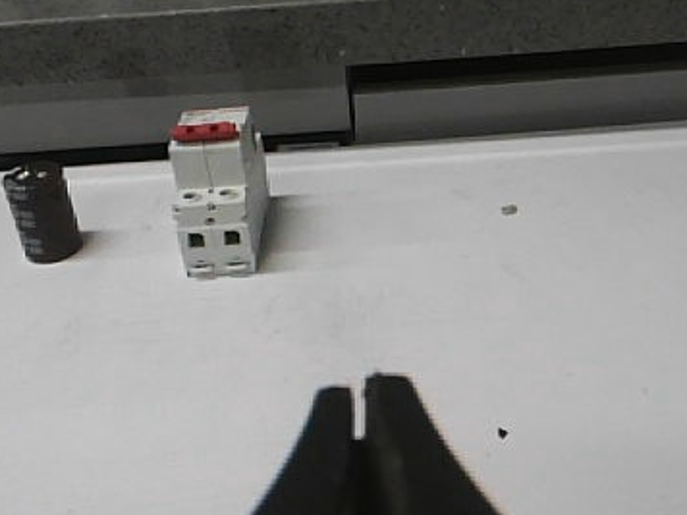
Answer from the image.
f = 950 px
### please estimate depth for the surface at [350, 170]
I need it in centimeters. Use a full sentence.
The distance from the camera to the surface at [350, 170] is 55.9cm.

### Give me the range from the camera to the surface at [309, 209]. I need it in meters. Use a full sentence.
Relative to the camera, the surface at [309, 209] sits at a depth of 0.524m.

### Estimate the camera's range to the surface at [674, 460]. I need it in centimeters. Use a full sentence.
The z-distance from the camera to the surface at [674, 460] is 34.4cm.

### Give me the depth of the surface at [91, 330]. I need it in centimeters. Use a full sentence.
The distance from the camera to the surface at [91, 330] is 44.7cm.

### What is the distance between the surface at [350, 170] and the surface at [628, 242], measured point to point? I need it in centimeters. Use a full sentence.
A string stretched from the surface at [350, 170] to the surface at [628, 242] would measure 17.0cm.

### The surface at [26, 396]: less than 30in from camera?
Yes.

